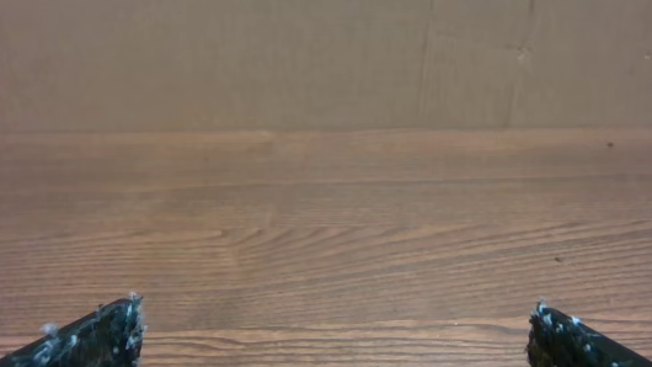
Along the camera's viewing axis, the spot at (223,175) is five hundred one millimetres out.
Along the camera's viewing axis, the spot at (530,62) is five hundred eighty-two millimetres out.
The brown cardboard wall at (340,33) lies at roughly five hundred fifty-nine millimetres from the camera.
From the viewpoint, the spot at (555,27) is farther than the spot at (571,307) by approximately two hundred forty-nine millimetres.
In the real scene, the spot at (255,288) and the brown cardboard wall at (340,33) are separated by three hundred eighty-one millimetres, point to point.
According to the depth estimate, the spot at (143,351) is two hundred eighty-three millimetres from the camera.
